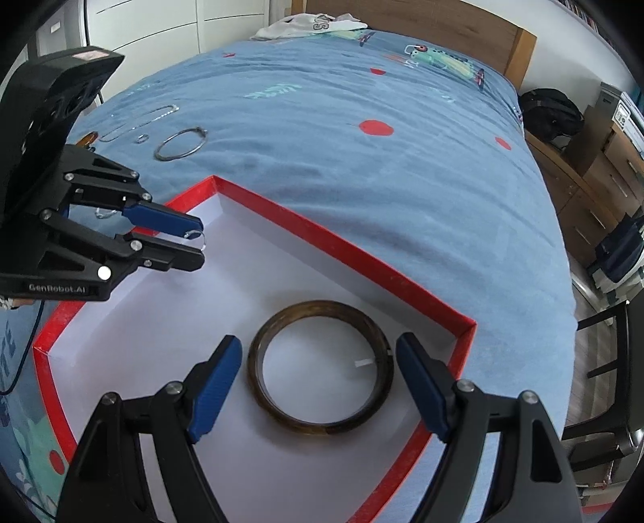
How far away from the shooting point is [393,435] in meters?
0.102

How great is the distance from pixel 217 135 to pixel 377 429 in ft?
1.035

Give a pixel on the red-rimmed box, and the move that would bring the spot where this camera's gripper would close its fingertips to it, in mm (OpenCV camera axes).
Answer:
(334, 241), offset (9, -54, 18)

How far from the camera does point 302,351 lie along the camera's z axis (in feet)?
0.410

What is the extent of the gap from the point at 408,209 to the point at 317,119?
0.600 ft

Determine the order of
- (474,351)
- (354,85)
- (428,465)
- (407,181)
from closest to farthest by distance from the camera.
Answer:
1. (428,465)
2. (474,351)
3. (407,181)
4. (354,85)

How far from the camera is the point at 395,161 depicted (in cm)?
22.4

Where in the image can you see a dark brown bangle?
[320,368]

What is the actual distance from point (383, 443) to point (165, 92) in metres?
0.667

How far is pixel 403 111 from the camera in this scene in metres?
0.317

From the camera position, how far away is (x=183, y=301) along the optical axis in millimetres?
139

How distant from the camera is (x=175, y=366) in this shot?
0.387 feet

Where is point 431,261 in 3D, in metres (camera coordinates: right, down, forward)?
(0.078, -0.007, 0.158)

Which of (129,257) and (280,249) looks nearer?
(129,257)

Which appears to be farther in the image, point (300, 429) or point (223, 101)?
point (223, 101)

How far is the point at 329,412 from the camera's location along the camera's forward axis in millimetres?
109

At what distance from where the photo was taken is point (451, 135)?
0.294 m

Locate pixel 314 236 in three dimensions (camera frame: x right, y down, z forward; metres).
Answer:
(-0.002, -0.022, 0.153)

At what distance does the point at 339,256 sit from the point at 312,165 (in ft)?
0.352
